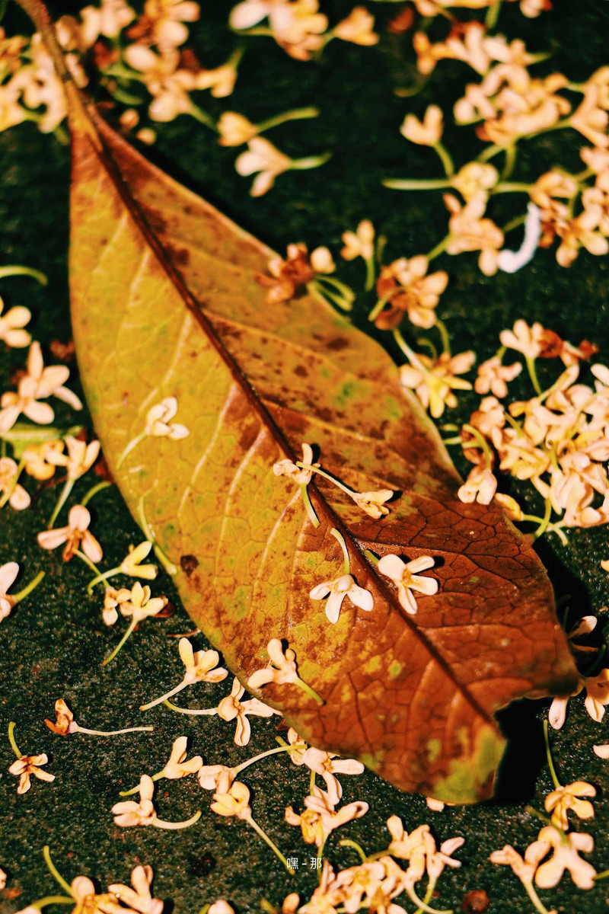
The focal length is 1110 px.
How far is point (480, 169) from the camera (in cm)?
14.1
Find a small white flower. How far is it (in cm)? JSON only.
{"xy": [408, 577], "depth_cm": 11.0}
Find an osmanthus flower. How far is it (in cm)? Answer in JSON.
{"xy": [72, 726], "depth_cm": 12.2}
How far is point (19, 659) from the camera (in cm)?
12.6
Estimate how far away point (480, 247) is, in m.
0.14
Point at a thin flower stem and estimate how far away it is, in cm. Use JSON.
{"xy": [114, 731], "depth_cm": 12.2}
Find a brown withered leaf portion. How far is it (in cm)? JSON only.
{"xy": [256, 516], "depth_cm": 11.5}
